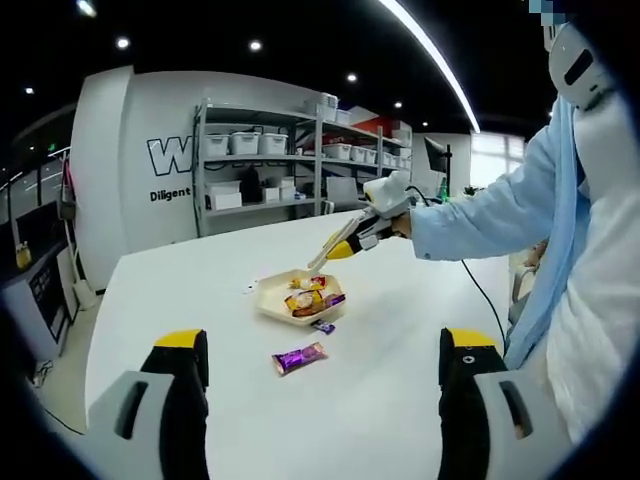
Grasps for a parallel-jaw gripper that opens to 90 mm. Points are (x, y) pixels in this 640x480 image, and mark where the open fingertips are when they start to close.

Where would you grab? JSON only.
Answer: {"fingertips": [[291, 348], [309, 372]]}

